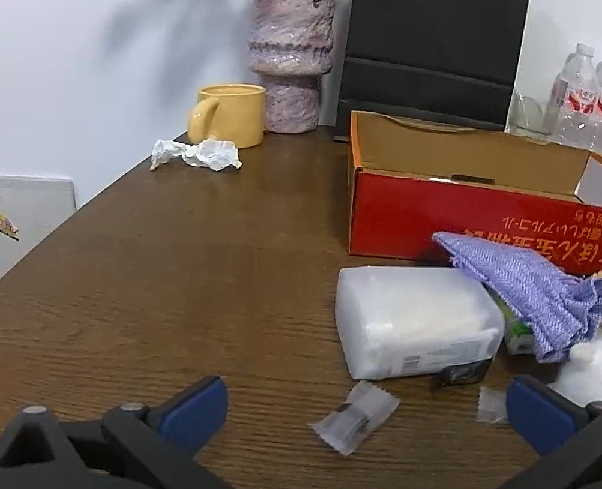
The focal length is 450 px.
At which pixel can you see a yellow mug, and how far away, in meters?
(230, 117), 0.579 meters

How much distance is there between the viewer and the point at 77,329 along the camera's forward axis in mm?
267

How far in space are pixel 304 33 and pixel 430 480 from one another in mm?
597

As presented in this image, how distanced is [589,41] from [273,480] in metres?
0.829

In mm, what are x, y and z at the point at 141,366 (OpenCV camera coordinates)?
(-94, 68, 243)

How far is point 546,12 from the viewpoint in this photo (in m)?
0.618

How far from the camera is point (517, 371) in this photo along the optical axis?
9.54 inches

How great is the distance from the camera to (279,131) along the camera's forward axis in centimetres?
68.6

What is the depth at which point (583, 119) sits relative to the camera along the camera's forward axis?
0.640 m

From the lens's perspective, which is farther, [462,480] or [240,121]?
[240,121]

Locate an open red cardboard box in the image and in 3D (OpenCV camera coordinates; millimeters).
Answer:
(515,228), at (169, -14, 329)

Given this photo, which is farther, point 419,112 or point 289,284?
point 419,112

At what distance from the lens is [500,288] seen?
0.255 m

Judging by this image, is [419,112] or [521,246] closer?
[521,246]

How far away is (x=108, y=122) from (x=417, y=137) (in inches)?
25.11

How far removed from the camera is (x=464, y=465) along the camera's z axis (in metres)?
0.186

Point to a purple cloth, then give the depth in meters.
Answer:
(527, 288), 0.252 meters

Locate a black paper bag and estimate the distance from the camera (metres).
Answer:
(434, 42), 0.584 metres

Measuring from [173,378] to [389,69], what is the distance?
0.536 m

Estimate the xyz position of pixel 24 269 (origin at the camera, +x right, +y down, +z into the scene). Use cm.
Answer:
(-23.4, 1.7, 32.5)

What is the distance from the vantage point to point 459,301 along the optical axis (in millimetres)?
239

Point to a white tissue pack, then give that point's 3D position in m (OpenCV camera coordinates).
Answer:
(413,321), at (0.058, 0.040, 0.225)
